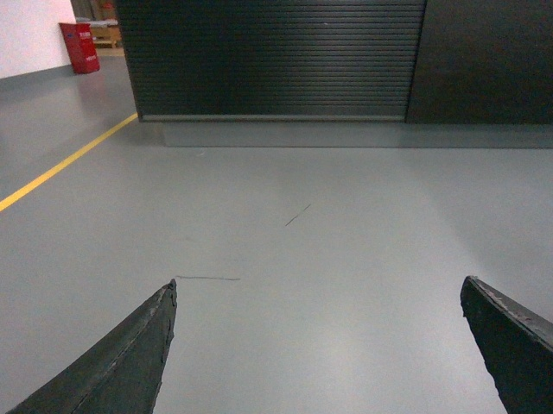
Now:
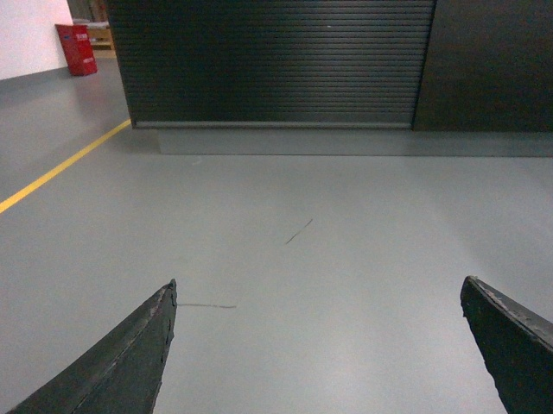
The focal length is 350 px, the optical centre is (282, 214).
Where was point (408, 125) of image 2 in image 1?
[401, 118]
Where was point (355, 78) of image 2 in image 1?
[351, 72]
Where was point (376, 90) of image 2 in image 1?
[371, 85]
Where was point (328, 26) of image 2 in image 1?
[325, 23]
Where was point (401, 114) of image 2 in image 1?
[394, 107]
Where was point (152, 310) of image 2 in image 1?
on the gripper
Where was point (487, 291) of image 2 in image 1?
on the gripper
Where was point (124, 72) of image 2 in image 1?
[131, 67]
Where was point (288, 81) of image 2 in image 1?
[287, 76]
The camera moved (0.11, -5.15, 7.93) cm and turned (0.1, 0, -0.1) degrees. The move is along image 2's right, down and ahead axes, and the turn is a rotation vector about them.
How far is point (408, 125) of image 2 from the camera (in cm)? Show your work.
In image 1: (401, 118)
Lens distortion: small
With the camera's turn undone = (401, 118) rotated by (-0.1, 0, 0.1) degrees = (401, 119)
Parallax in x = 401 - 408 = -7 px, too small to triangulate
Depth ~ 164.4 cm
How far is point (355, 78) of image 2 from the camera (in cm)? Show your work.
In image 1: (351, 72)
Lens distortion: small
With the camera's turn undone = (351, 72) rotated by (-0.1, 0, 0.1) degrees = (351, 73)
Parallax in y = 73 - 78 = -5 px, too small to triangulate
Depth ~ 153.7 cm
